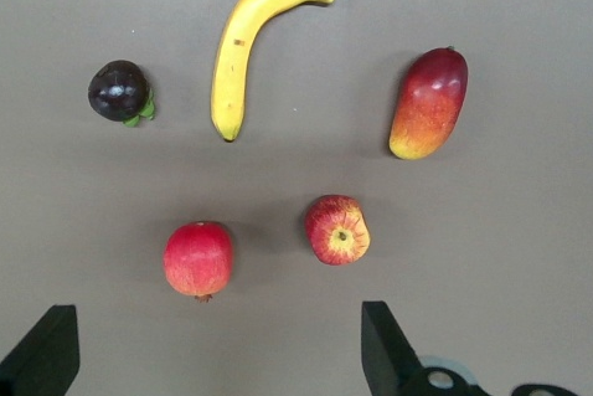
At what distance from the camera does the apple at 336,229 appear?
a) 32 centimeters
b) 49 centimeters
b) 49 centimeters
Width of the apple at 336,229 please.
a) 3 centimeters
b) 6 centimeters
b) 6 centimeters
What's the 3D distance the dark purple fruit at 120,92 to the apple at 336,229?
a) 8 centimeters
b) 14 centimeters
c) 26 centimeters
c) 26 centimeters
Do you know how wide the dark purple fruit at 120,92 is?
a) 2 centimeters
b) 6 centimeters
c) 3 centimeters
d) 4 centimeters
b) 6 centimeters
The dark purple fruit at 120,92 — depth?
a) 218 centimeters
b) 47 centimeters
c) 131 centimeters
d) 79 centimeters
b) 47 centimeters
